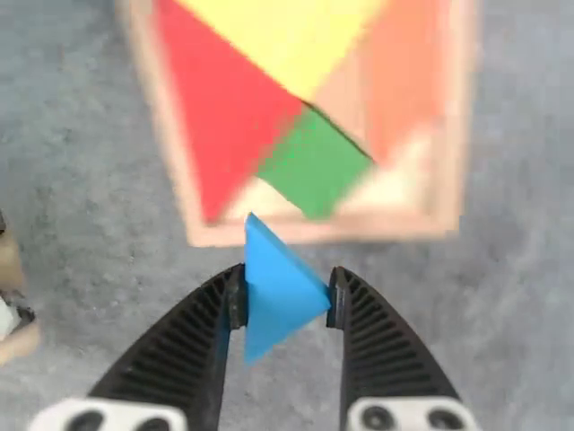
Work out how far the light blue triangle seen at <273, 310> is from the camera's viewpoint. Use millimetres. 124
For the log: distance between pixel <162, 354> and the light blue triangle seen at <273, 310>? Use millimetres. 43
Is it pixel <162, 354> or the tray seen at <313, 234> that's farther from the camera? tray seen at <313, 234>
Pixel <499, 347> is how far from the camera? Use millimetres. 222
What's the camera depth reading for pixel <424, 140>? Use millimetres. 170
